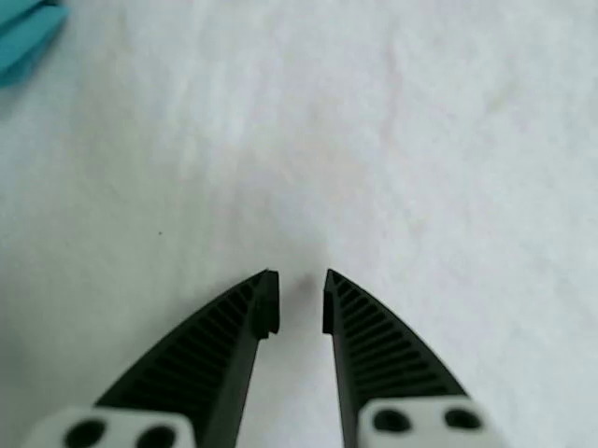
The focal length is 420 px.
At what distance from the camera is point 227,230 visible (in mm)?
138

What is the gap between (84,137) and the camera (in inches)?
5.52

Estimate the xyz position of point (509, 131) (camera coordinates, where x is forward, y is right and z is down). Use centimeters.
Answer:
(12.5, 6.2, -2.7)

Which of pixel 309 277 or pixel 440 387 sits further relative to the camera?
pixel 309 277

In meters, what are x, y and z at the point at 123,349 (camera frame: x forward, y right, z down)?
(0.142, -0.058, 0.042)

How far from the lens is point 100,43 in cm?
13.7

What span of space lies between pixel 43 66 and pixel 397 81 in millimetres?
115

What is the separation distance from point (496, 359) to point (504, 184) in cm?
5.3

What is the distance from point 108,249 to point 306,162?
0.238 ft

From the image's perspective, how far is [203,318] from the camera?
10.4 centimetres

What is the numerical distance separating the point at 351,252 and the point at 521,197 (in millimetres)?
52

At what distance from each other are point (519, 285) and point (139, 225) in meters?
0.12

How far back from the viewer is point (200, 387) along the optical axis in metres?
0.08

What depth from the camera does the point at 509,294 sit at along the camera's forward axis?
5.01 inches

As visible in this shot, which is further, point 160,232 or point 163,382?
point 160,232

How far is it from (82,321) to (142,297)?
2.3cm

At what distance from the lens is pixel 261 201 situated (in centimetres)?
13.7

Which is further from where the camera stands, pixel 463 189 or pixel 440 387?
pixel 463 189

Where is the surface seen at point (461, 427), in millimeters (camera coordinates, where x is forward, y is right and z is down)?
(75, 29, 36)

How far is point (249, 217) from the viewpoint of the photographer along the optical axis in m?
0.14

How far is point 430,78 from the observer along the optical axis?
0.13m
